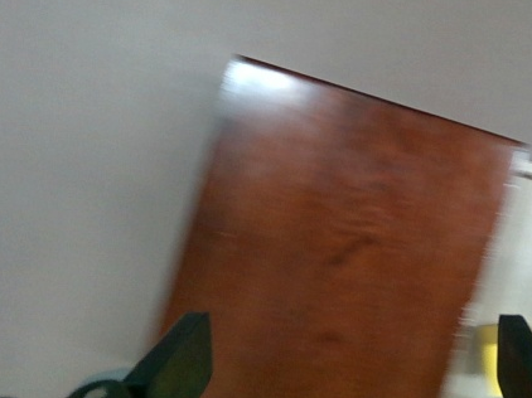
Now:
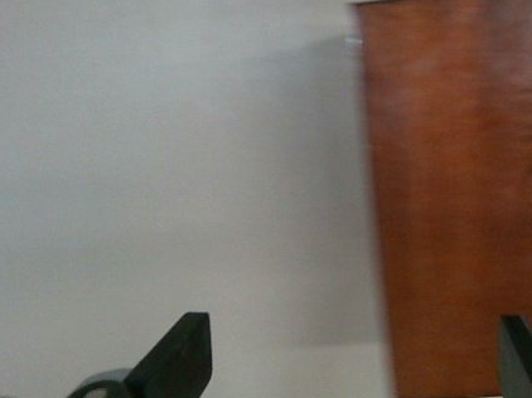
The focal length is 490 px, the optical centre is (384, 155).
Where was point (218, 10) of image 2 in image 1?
[171, 18]
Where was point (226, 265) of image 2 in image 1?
[71, 243]
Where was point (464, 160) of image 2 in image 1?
[278, 227]
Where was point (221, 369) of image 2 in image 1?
[15, 344]
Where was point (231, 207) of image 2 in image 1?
[101, 191]
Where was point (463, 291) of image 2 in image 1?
[230, 348]
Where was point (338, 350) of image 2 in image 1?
hidden
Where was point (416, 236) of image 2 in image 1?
[209, 278]
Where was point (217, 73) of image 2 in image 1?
[145, 69]
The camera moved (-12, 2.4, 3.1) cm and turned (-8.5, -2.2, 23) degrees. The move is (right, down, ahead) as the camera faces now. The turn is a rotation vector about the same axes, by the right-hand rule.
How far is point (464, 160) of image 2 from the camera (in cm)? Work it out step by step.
Same point in image 1: (278, 227)
Lens distortion: small
With the camera's turn undone = (278, 227) rotated by (8.5, 2.2, -23) degrees = (320, 187)
Disparity in x = 320 - 464 = -144 px
Pixels from centre = 320 - 384 = -64 px
Depth = (focal length × move right - pixels from centre × move ahead) / disparity = (490 × (-12) - (-64) × 3.1) / (-144) = (-5880 - (-198.4)) / (-144) = -5681.6 / (-144) = 39.5 cm
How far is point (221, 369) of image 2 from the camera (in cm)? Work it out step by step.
Same point in image 1: (15, 344)
Lens distortion: small
With the camera's turn undone = (15, 344) rotated by (8.5, 2.2, -23) degrees = (144, 375)
Disparity in x = 144 - 221 = -77 px
Pixels from centre = 144 - 384 = -240 px
Depth = (focal length × move right - pixels from centre × move ahead) / disparity = (490 × (-12) - (-240) × 3.1) / (-77) = (-5880 - (-744)) / (-77) = -5136 / (-77) = 66.7 cm
